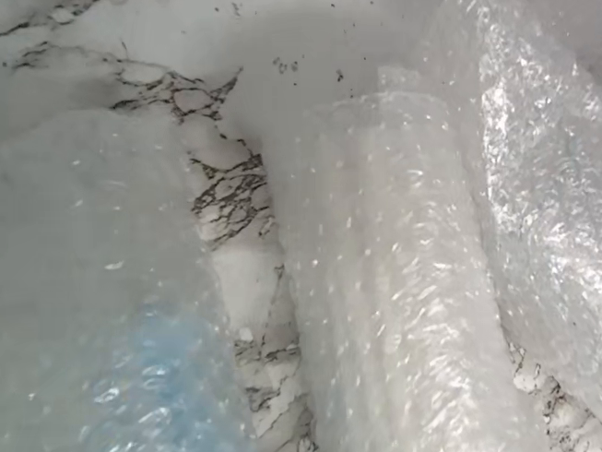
Operator: Say the depth of point (492, 159). In centimeters, please. Digits only.
Robot: 21.9
Operator: How far back from the lens is point (391, 174) (centimeters)? Digits only.
Robot: 20.3
Operator: In this picture, how far from the camera is point (10, 242) (centimeters)? Digits only.
Robot: 18.4
Operator: Quick one: depth of point (378, 191) (centimeters)? Digits only.
Robot: 20.3
Operator: How far does point (391, 174) sit from point (218, 333) (centimeters)? Digits only.
Robot: 7.0
Operator: Tell me the distance from the viewpoint to point (123, 184). In centimeters, please. Digits only.
Robot: 19.2
Operator: what is distance of point (218, 333) to the camera
In centimeters, please. Digits only.
Robot: 20.4
Operator: dist point (378, 191) to point (479, 272) (centimeters)? Digits only.
Robot: 4.3
